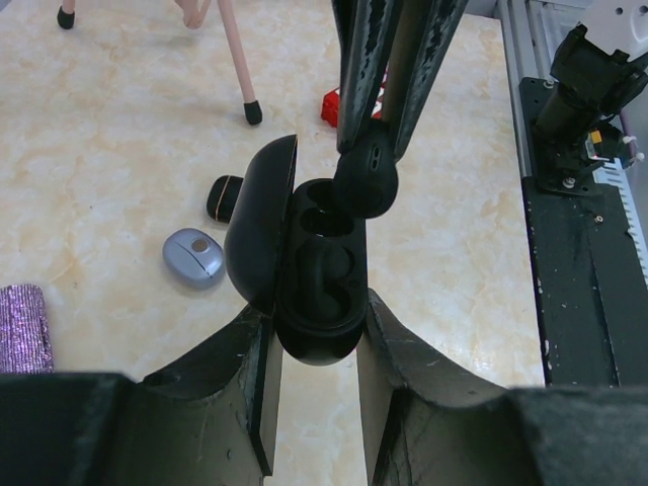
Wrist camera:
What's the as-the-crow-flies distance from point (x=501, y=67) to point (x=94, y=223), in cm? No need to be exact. 57 cm
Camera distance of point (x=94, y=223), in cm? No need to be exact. 43 cm
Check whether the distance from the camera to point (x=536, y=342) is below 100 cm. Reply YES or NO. YES
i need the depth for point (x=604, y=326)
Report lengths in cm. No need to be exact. 43 cm
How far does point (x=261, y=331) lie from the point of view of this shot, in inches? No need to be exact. 4 in
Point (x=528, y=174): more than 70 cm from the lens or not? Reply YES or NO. NO
